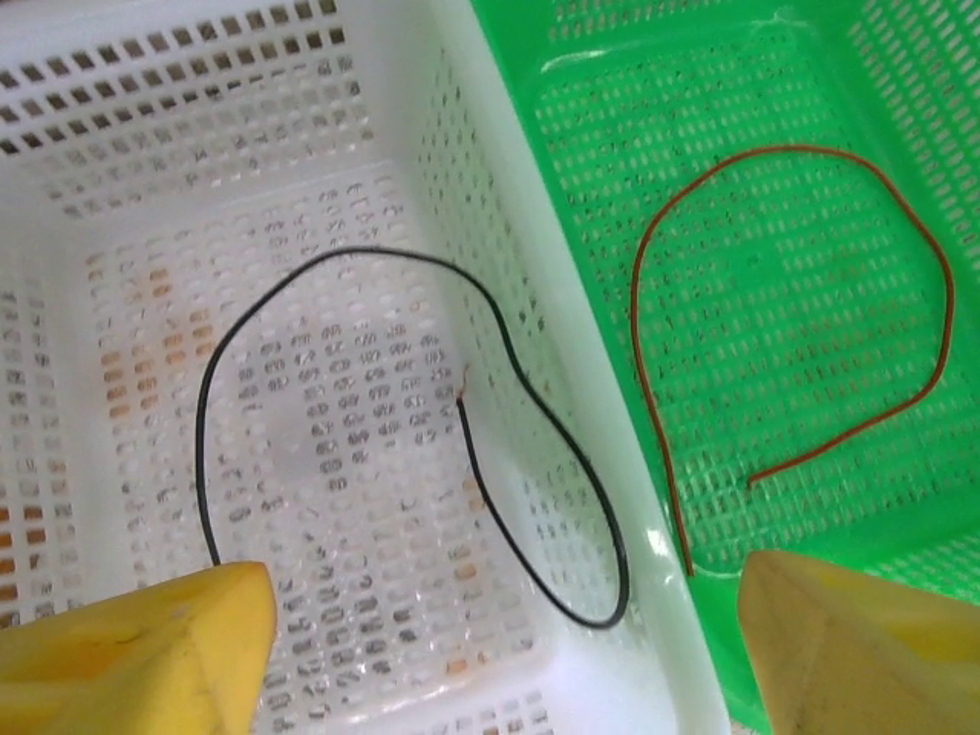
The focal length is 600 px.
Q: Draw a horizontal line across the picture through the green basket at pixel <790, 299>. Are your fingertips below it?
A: yes
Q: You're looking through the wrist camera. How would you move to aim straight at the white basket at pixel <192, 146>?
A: left: 0.154 meters, up: 0.043 meters
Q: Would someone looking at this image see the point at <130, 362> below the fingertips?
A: no
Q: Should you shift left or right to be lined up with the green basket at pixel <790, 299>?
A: right
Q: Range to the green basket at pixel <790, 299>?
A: 0.316 meters
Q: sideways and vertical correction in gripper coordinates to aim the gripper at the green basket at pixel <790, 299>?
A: right: 0.155 meters, down: 0.033 meters
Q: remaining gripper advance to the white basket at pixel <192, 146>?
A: 0.245 meters
